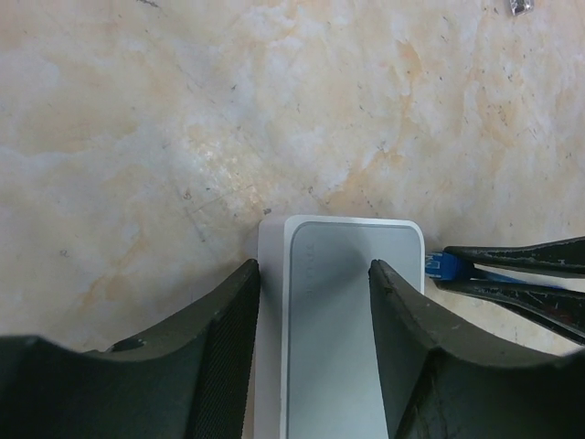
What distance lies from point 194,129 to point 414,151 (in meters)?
0.11

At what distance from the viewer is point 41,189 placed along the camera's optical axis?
0.12m

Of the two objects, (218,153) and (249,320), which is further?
(218,153)

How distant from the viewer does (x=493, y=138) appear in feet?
0.76

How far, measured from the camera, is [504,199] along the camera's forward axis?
0.770ft

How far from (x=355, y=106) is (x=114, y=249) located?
4.62 inches

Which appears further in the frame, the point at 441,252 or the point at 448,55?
the point at 448,55

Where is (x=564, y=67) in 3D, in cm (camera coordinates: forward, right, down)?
(27.4, 19.8, -11.1)

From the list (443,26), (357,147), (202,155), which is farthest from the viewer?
(443,26)

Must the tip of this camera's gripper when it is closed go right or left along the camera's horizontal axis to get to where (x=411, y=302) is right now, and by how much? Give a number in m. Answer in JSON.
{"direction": "right", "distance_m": 0.022}

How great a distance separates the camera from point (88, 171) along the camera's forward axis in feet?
0.42

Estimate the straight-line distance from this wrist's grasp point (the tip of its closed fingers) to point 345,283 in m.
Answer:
0.01

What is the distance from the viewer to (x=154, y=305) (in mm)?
138

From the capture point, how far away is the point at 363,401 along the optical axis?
0.500ft

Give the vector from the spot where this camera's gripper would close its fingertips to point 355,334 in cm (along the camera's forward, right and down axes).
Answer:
(0.2, 1.5, 2.5)

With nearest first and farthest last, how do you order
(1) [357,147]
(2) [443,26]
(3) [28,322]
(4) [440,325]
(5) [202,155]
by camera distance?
(4) [440,325], (3) [28,322], (5) [202,155], (1) [357,147], (2) [443,26]

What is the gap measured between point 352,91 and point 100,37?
10.3 centimetres

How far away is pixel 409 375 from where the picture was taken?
8.4 cm

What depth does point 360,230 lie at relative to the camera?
152mm

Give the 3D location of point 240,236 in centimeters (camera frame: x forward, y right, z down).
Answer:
(15.3, -2.0, 0.6)

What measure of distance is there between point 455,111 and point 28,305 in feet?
0.70

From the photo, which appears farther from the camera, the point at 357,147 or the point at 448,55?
the point at 448,55

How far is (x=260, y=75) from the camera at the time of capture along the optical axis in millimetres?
159

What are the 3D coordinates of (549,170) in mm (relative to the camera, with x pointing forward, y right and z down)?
(261, 178, -34)

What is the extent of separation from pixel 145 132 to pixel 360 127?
0.308 ft

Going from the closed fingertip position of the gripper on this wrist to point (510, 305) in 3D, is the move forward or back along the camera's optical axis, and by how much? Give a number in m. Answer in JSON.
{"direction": "forward", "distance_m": 0.035}

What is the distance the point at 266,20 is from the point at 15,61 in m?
0.09
